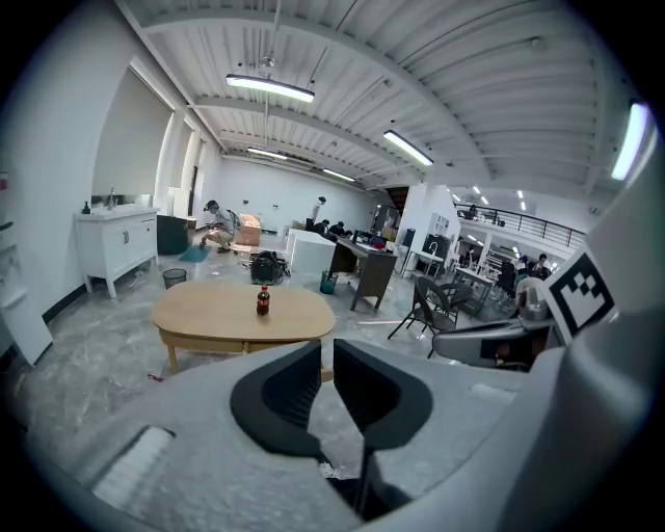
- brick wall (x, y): Not in the image.
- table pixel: (213,309)
